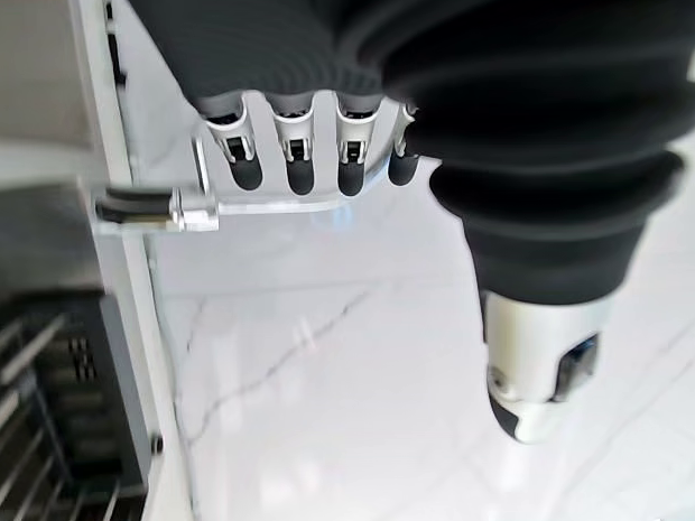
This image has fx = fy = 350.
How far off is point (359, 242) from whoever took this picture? Around 50.0 cm.
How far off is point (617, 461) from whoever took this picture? Around 83.6 cm.
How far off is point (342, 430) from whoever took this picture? Around 58.5 cm.
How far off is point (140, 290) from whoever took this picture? Around 39.5 cm.
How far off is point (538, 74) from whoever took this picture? Around 5.4 cm.
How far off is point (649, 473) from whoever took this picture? Around 89.9 cm.
